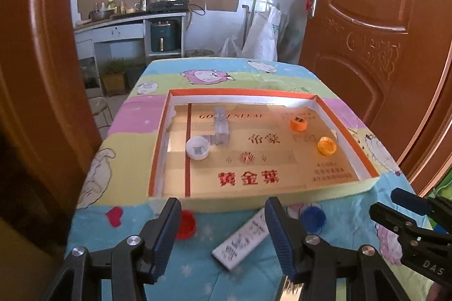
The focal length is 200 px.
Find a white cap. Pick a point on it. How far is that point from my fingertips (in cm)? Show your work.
Where the fingertips would meet: pixel (224, 202), depth ≈ 13.1 cm
White cap: pixel (197, 148), depth ≈ 24.8 cm
Ahead = object depth - fingertip depth = 24.8 - 13.1 = 11.7 cm
Right of the fingertips ≈ -3.4 cm
Down from the fingertips ≈ -3.8 cm
Straight-line distance = sqrt(ahead^2 + right^2 + down^2) = sqrt(11.7^2 + (-3.4)^2 + (-3.8)^2) = 12.8 cm
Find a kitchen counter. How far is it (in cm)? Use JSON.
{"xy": [130, 19], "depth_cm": 117.8}
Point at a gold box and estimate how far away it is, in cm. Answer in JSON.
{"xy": [286, 300], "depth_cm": 12.5}
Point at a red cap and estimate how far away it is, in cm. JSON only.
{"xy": [185, 225], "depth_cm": 18.3}
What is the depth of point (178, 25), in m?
1.410
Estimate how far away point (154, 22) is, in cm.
134.4
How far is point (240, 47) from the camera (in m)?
1.851
